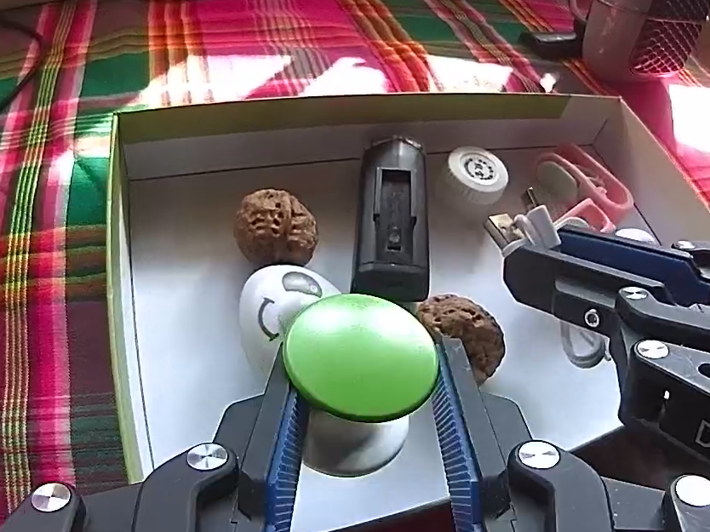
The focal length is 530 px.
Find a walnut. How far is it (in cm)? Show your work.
Pixel: (276, 229)
Edges: (233, 227), (316, 226)
Size in the image = √((316 − 233)² + (227 − 226)²) = 83 px
Actual size ≈ 2.7 cm
Distance from the camera = focal length × actual size ÷ size in the image = 530 × 2.7 ÷ 83 = 17.2 cm
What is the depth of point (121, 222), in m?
0.161
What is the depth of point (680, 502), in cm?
6.2
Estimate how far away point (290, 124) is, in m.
0.200
